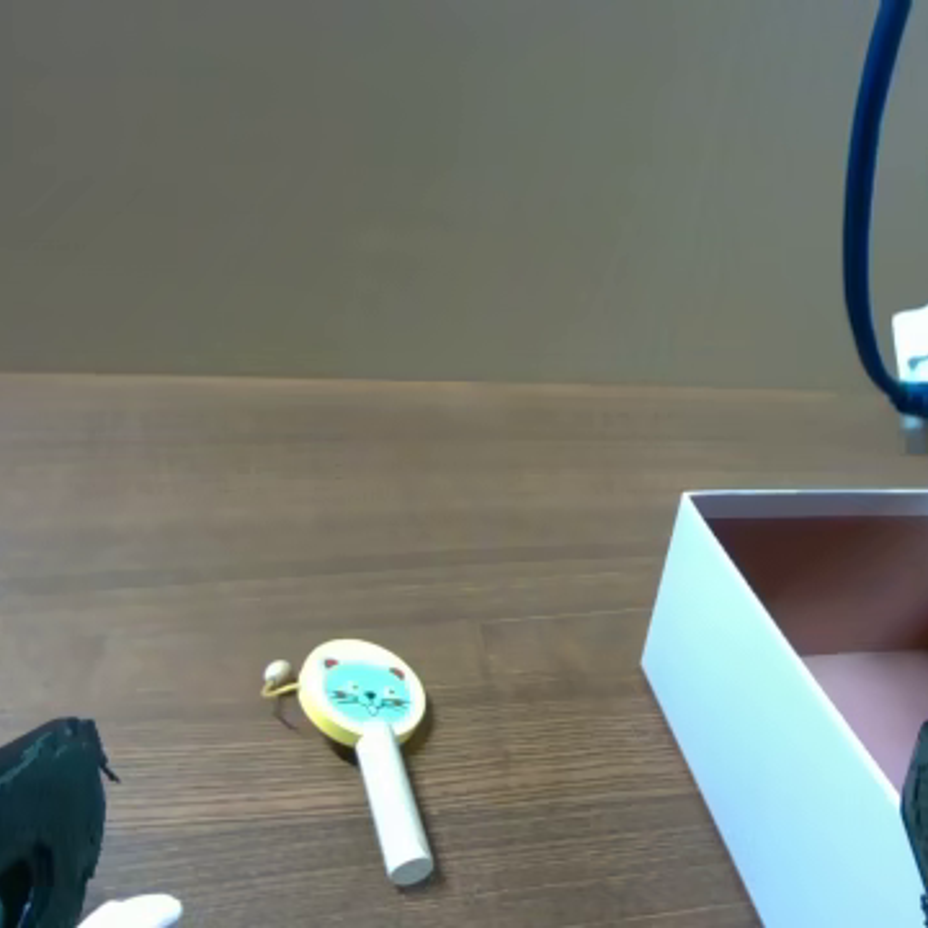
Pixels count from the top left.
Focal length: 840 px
Right now, the cat-faced rattle at (362,697) is 23.0 cm from the gripper tips.
